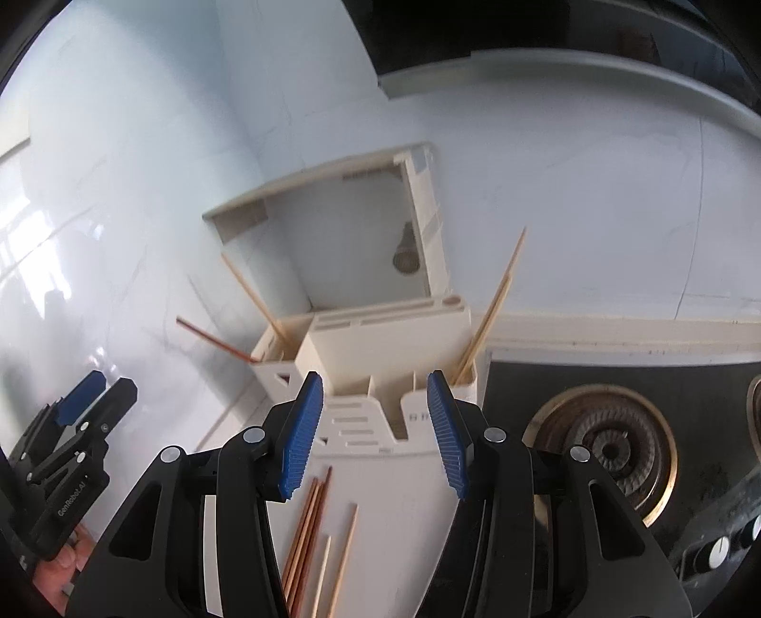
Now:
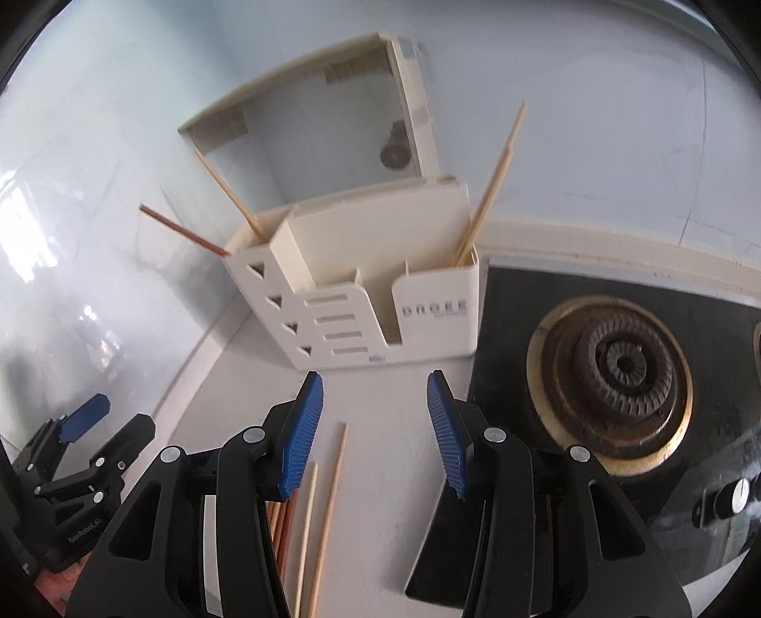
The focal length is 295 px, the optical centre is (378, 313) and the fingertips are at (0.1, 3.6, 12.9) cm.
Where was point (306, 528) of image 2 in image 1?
[319, 590]
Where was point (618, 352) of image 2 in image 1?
[603, 440]
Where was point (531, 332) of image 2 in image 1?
[524, 426]
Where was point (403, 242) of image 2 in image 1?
[411, 357]
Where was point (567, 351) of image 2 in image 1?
[557, 442]
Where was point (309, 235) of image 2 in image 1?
[329, 347]
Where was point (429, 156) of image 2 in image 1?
[437, 266]
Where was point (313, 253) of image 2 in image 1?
[332, 362]
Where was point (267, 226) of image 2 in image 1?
[289, 331]
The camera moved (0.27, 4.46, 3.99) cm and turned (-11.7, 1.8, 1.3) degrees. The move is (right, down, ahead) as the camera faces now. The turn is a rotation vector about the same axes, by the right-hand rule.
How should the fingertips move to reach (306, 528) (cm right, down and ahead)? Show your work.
In image 1: (319, 590)
Lens distortion: too large to triangulate
Depth ≈ 20.6 cm
Right of the camera ≈ -6.4 cm
Down from the camera ≈ 19.3 cm
From the fingertips = (right, down, depth) − fingertips = (-6.4, 19.3, 20.6) − (0.1, 3.6, 12.9) = (-6.5, 15.7, 7.7) cm
Between the fingers? no
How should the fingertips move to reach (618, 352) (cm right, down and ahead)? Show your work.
In image 1: (603, 440)
Lens distortion: too large to triangulate
Depth ≈ 21.9 cm
Right of the camera ≈ 23.9 cm
Down from the camera ≈ 3.8 cm
From the fingertips = (right, down, depth) − fingertips = (23.9, 3.8, 21.9) − (0.1, 3.6, 12.9) = (23.8, 0.2, 9.0) cm
Between the fingers? no
